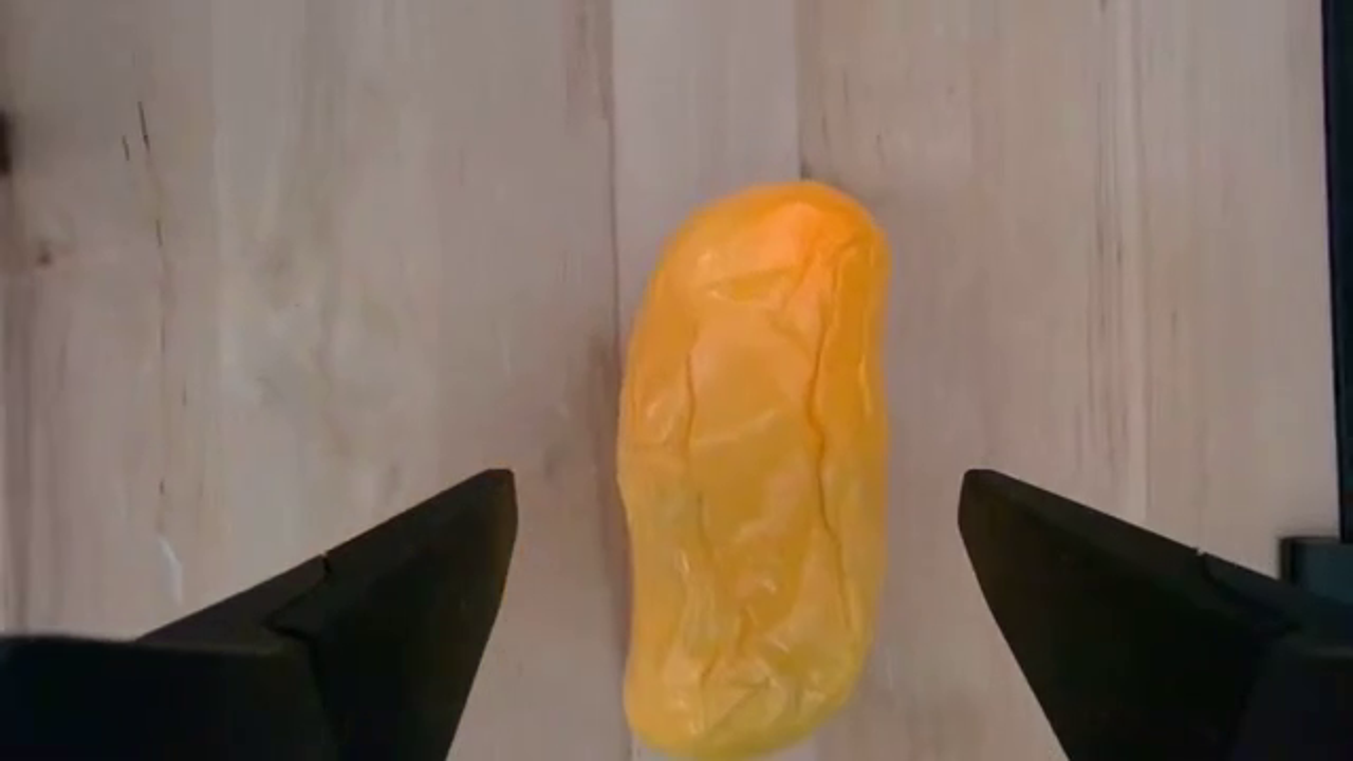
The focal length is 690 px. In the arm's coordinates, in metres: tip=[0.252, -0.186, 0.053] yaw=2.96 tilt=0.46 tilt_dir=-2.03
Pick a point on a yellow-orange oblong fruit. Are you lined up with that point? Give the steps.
Yellow-orange oblong fruit: at (755, 554)
Spot straight below the gripper: (728, 499)
Offset right in the picture ≈ 0.006 m
Offset up in the picture ≈ -0.010 m
Picture right, in the arm's axes = (cos(yaw), sin(yaw)) = (cos(2.96), sin(2.96)) = (-0.984, 0.181)
Picture up, in the arm's axes = (-sin(yaw), cos(yaw)) = (-0.181, -0.984)
Move = offset right × picture right + offset up × picture up = 0.006 × (-0.984, 0.181) + (-0.010) × (-0.181, -0.984) = (-0.004, 0.011) m
New position = tip + move = (0.252, -0.186) + (-0.004, 0.011) = (0.248, -0.175) m
Distance to move = √((-0.004)² + 0.011²) = 0.012 m
Lined up (within 0.02 m)? 0.012 < 0.02, so yes
